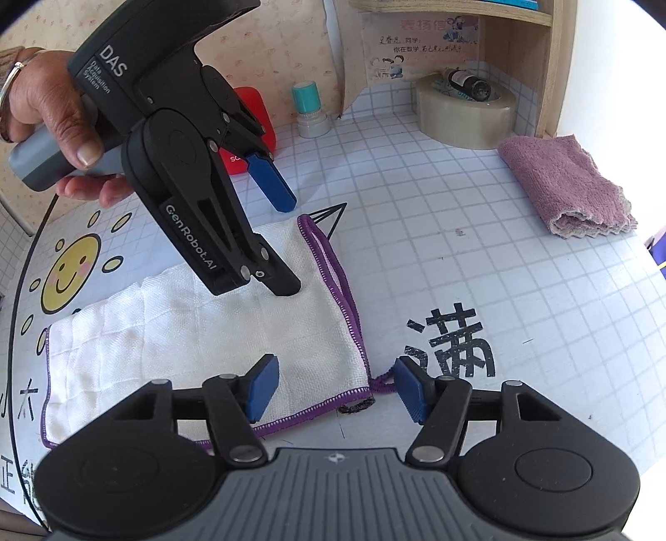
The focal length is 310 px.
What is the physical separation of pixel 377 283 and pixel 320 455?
155mm

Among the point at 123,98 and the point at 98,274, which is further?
the point at 98,274

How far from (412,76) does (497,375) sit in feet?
1.066

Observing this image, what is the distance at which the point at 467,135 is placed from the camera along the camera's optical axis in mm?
257

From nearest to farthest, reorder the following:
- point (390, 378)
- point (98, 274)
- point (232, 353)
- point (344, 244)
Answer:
point (390, 378)
point (232, 353)
point (344, 244)
point (98, 274)

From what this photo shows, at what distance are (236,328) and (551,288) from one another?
21.6cm

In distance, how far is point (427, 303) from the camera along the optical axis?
0.612 feet

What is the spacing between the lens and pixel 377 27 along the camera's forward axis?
0.236m

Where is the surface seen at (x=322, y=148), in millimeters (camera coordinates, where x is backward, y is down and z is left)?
(-301, -147, 14)

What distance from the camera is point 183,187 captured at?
105 millimetres

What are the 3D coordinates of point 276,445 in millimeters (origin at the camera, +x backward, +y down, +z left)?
(-153, 85, 33)

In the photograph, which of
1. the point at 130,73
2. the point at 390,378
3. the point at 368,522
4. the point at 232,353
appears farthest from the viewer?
the point at 232,353

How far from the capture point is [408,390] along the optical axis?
0.115 m

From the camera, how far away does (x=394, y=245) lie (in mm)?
215

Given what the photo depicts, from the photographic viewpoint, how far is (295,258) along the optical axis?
20.4 cm

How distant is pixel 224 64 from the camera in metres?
0.261

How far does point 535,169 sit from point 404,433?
22.7 cm

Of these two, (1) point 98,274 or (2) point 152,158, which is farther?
(1) point 98,274

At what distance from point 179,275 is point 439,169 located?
0.243m

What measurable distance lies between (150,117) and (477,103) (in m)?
0.270

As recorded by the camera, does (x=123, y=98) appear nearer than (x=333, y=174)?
Yes

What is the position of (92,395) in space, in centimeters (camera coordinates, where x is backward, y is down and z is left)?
(-17.8, 8.3, 19.2)

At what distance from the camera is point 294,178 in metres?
0.277
